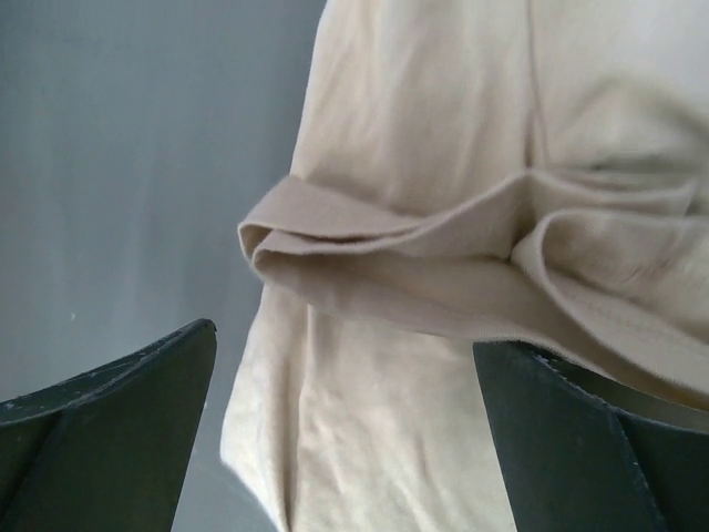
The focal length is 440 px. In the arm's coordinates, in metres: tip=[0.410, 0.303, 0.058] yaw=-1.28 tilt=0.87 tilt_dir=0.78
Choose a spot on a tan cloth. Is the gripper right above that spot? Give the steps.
Tan cloth: pixel (499, 182)
Spot straight below the gripper: (375, 313)
Error right in the picture ≈ 0.046 m
Error up in the picture ≈ 0.050 m
Picture right, in the arm's axes = (cos(yaw), sin(yaw)) = (cos(-1.28), sin(-1.28)) = (0.287, -0.958)
Picture up, in the arm's axes = (-sin(yaw), cos(yaw)) = (0.958, 0.287)
Move = error right · picture right + error up · picture up = 0.046 · (0.287, -0.958) + 0.050 · (0.958, 0.287) = (0.061, -0.030) m
New position = tip + move = (0.410, 0.303) + (0.061, -0.030) = (0.471, 0.273) m
Length of the move = √(0.061² + (-0.030)²) = 0.068 m
Lined up (within 0.02 m)? 0.068 ≥ 0.02, so no
